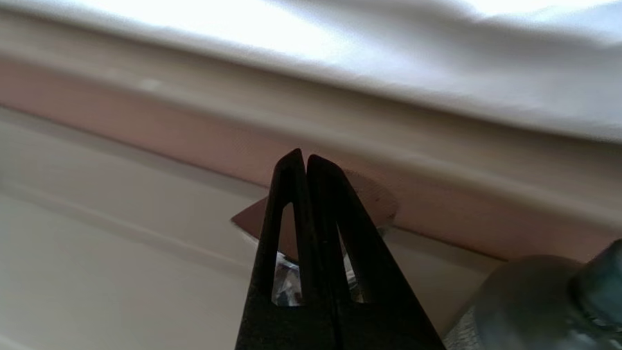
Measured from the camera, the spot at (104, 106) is 11.9 inches away.
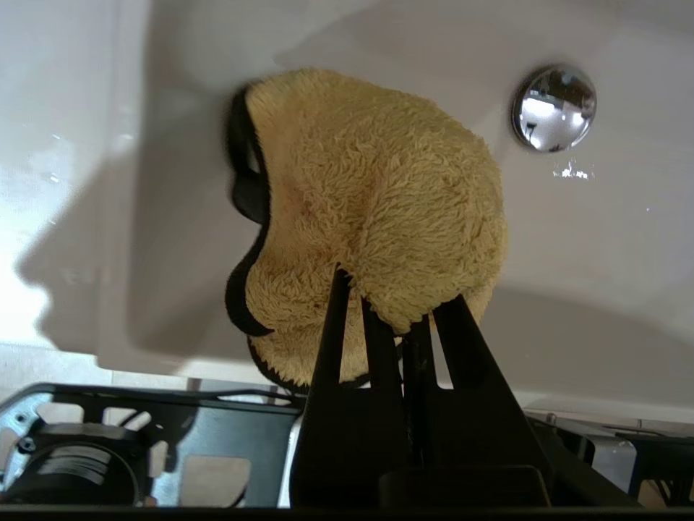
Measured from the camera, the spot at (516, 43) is 14.8 inches away.
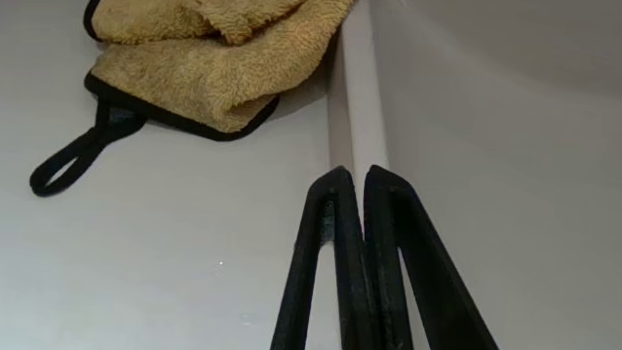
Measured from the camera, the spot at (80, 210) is 12.5 inches away.
